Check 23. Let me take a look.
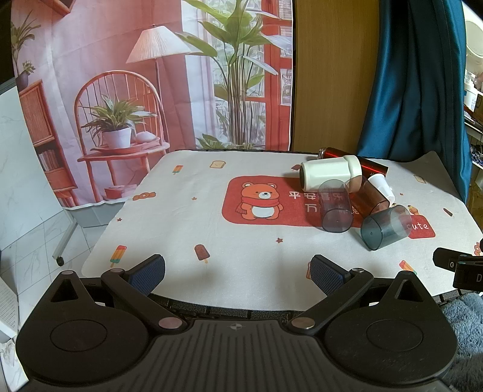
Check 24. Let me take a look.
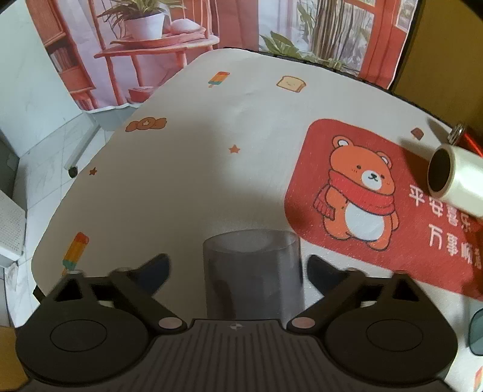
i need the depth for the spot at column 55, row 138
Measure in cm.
Looks like 101.7 cm.
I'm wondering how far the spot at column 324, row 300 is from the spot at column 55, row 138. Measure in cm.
Roughly 155.6 cm.
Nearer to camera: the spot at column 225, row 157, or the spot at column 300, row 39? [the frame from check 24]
The spot at column 225, row 157 is nearer the lens.
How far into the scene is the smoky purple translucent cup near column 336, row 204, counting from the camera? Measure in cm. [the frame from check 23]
Estimated at 37.8 cm.
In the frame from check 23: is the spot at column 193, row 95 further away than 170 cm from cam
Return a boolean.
false
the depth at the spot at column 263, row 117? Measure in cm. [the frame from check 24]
It's 26.5 cm away.
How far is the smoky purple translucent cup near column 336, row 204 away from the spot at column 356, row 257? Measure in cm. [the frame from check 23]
roughly 10.2 cm
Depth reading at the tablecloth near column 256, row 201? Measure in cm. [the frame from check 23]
Depth: 48.6 cm.
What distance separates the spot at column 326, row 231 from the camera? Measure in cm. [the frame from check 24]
It's about 19.3 cm away.
